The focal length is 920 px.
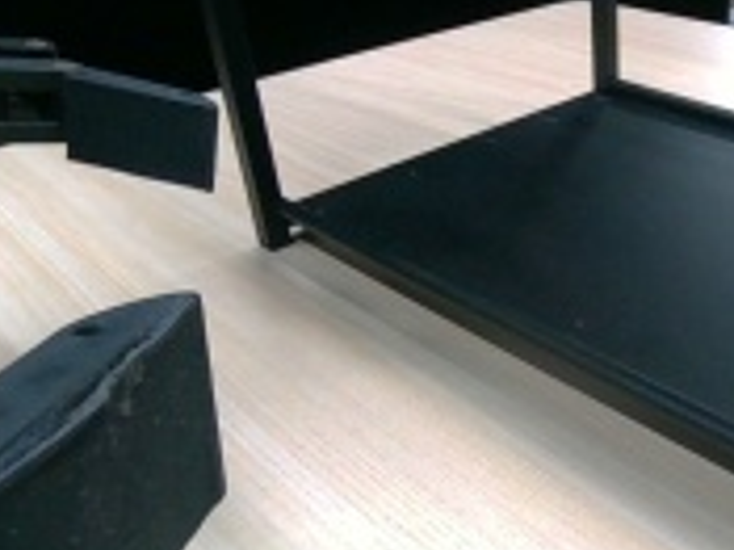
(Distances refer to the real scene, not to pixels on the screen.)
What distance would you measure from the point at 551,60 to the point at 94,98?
15.49 inches

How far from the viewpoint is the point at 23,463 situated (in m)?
0.070

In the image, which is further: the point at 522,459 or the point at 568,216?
the point at 568,216

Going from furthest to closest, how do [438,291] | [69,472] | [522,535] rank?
[438,291] → [522,535] → [69,472]

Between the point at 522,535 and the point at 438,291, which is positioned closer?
the point at 522,535

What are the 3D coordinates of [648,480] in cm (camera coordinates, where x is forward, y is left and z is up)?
(23.4, -7.4, -5.5)

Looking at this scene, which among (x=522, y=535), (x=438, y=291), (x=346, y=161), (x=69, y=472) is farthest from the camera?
(x=346, y=161)

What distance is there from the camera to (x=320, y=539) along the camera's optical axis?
0.239 m

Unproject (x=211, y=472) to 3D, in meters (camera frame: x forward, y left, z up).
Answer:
(0.098, 0.015, -0.020)

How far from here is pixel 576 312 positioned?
0.954 feet

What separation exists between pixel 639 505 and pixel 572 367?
0.171 feet

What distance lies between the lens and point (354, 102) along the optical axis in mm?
545

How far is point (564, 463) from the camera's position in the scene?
9.71 inches

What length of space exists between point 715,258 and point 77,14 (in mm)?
955

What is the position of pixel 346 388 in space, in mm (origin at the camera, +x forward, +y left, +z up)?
(295, 5, -35)

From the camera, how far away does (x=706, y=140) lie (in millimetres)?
393

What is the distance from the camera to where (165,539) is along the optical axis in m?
0.089

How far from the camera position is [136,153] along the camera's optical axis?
248 millimetres

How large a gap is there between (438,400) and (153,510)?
19.9 centimetres

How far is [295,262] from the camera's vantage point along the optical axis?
0.377m

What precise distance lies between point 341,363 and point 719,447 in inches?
5.04

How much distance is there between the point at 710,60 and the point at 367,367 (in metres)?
0.359

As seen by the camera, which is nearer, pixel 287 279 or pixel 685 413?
pixel 685 413
